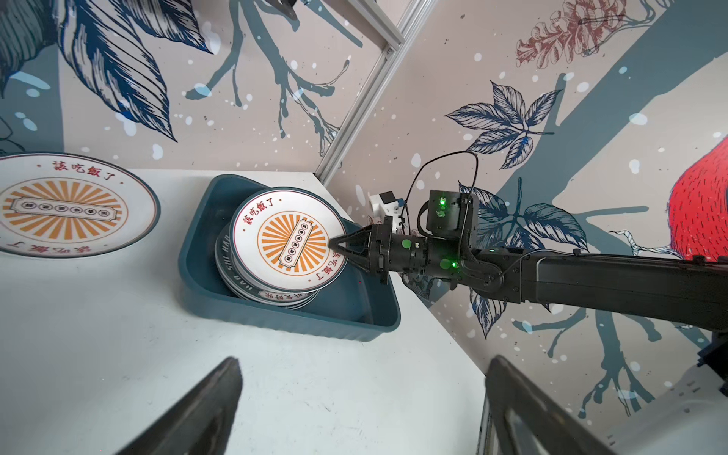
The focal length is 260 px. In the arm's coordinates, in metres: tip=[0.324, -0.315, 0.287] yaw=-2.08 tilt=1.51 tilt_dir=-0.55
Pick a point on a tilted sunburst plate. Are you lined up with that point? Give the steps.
Tilted sunburst plate: at (289, 236)
Going straight down, the gripper lands: below the picture
Error right in the picture: about -0.019 m
Error up in the picture: about 0.291 m
Picture right, in the arm's axes = (cos(yaw), sin(yaw)) = (cos(-2.08), sin(-2.08)) = (-0.487, -0.873)
Picture up, in the arm's axes = (-sin(yaw), cos(yaw)) = (0.873, -0.487)
Move = error right * picture right + error up * picture up = -0.019 * (-0.487, -0.873) + 0.291 * (0.873, -0.487) = (0.263, -0.125) m
Goal = tip + move = (0.324, -0.315) + (0.263, -0.125) = (0.587, -0.440) m
Length of the move = sqrt(0.263^2 + (-0.125)^2) = 0.291 m
Lined up (within 0.02 m)? 0.291 >= 0.02, so no
